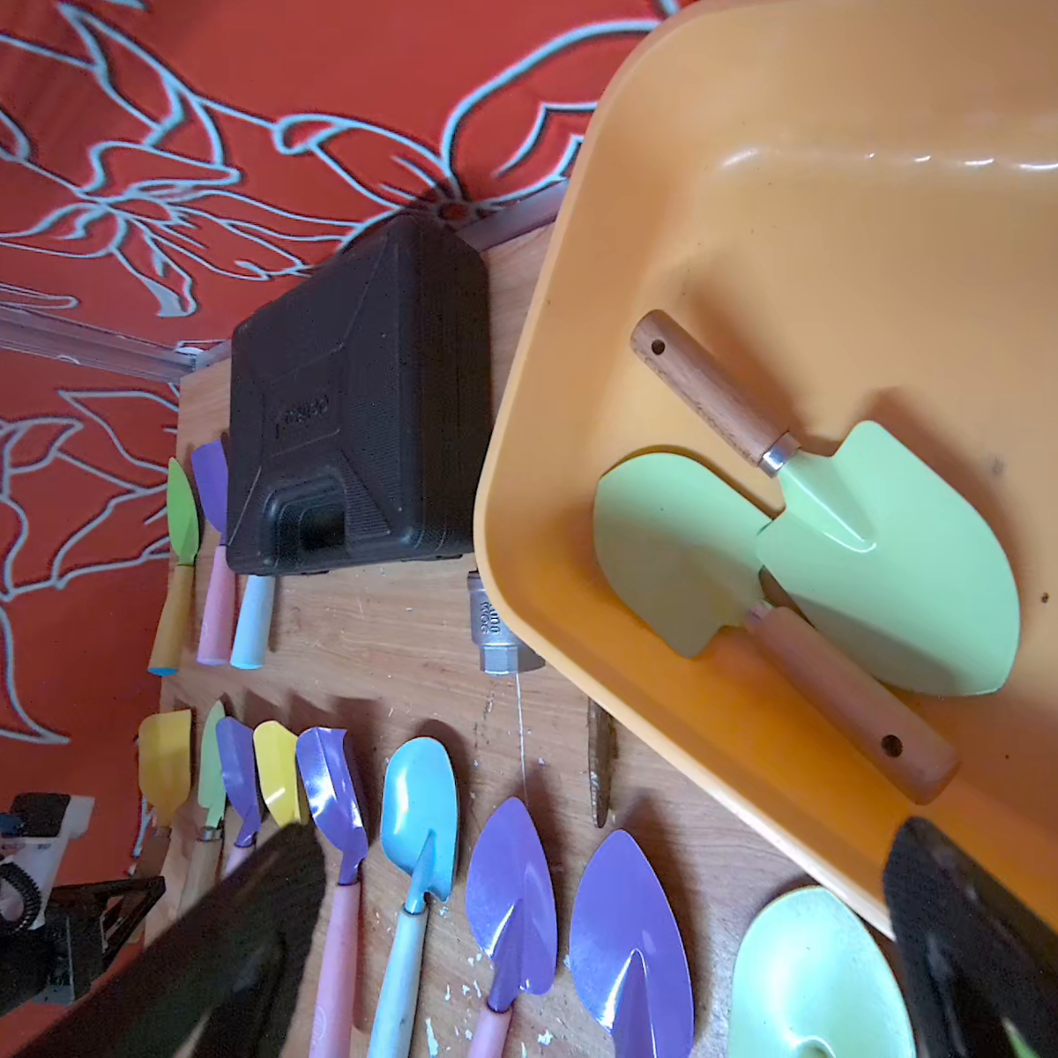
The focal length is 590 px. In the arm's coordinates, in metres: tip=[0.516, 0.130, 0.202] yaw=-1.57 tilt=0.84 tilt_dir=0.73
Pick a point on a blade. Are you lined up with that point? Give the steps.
Blade: pixel (680, 526)
Spot straight below the gripper: (854, 714)
Offset right in the picture ≈ -0.082 m
Offset up in the picture ≈ 0.070 m
Picture right, in the arm's axes = (cos(yaw), sin(yaw)) = (cos(-1.57), sin(-1.57)) = (0.001, -1.000)
Picture up, in the arm's axes = (-sin(yaw), cos(yaw)) = (1.000, 0.001)
Move = offset right × picture right + offset up × picture up = -0.082 × (0.001, -1.000) + 0.070 × (1.000, 0.001) = (0.070, 0.082) m
Target = tip + move = (0.516, 0.130) + (0.070, 0.082) = (0.586, 0.212) m
Length of the move = √(0.070² + 0.082²) = 0.108 m
Lined up (within 0.02 m)? 0.108 ≥ 0.02, so no
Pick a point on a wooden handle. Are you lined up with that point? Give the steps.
Wooden handle: pixel (874, 718)
Spot straight below the gripper: (854, 714)
Offset right in the picture ≈ 0.007 m
Offset up in the picture ≈ 0.000 m
Picture right, in the arm's axes = (cos(yaw), sin(yaw)) = (cos(-1.57), sin(-1.57)) = (0.001, -1.000)
Picture up, in the arm's axes = (-sin(yaw), cos(yaw)) = (1.000, 0.001)
Move = offset right × picture right + offset up × picture up = 0.007 × (0.001, -1.000) + 0.000 × (1.000, 0.001) = (0.000, -0.007) m
Target = tip + move = (0.516, 0.130) + (0.000, -0.007) = (0.516, 0.123) m
Length of the move = √(0.000² + (-0.007)²) = 0.007 m
Lined up (within 0.02 m)? 0.007 < 0.02, so yes
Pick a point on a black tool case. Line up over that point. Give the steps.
Black tool case: pixel (356, 446)
Spot straight below the gripper: (854, 714)
Offset right in the picture ≈ -0.268 m
Offset up in the picture ≈ 0.120 m
Picture right, in the arm's axes = (cos(yaw), sin(yaw)) = (cos(-1.57), sin(-1.57)) = (0.001, -1.000)
Picture up, in the arm's axes = (-sin(yaw), cos(yaw)) = (1.000, 0.001)
Move = offset right × picture right + offset up × picture up = -0.268 × (0.001, -1.000) + 0.120 × (1.000, 0.001) = (0.120, 0.268) m
Target = tip + move = (0.516, 0.130) + (0.120, 0.268) = (0.636, 0.398) m
Length of the move = √(0.120² + 0.268²) = 0.294 m
Lined up to begin with (within 0.02 m)? 0.294 ≥ 0.02, so no
